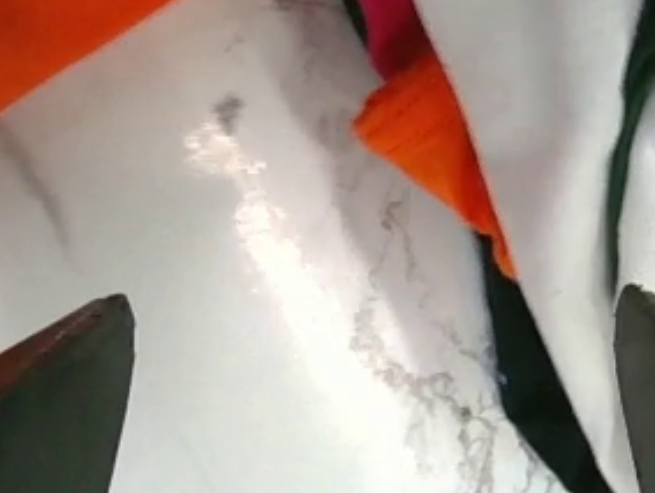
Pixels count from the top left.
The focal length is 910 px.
**Which one is more distant from the lens: the spot at pixel (x=35, y=383) or the spot at pixel (x=468, y=355)?
(a) the spot at pixel (x=35, y=383)
(b) the spot at pixel (x=468, y=355)**
b

**Find which of the spot at pixel (x=501, y=436) and the spot at pixel (x=475, y=209) lies farther from the camera.
(a) the spot at pixel (x=475, y=209)
(b) the spot at pixel (x=501, y=436)**
b

**Where along the depth axis is the spot at pixel (x=227, y=121), counting from the camera?
(a) 0.160 meters
(b) 0.247 meters**
b

**Distance from the spot at pixel (x=378, y=218) to the spot at pixel (x=265, y=281)?
(a) 0.018 meters
(b) 0.026 meters
(c) 0.038 meters
(d) 0.012 meters**
c

**Say the depth of the spot at pixel (x=265, y=281).
(a) 0.257 meters
(b) 0.150 meters
(c) 0.440 meters**
a

**distance the spot at pixel (x=501, y=436) and the spot at pixel (x=475, y=209)
(a) 0.146 meters
(b) 0.069 meters
(c) 0.048 meters
(d) 0.101 meters**
d

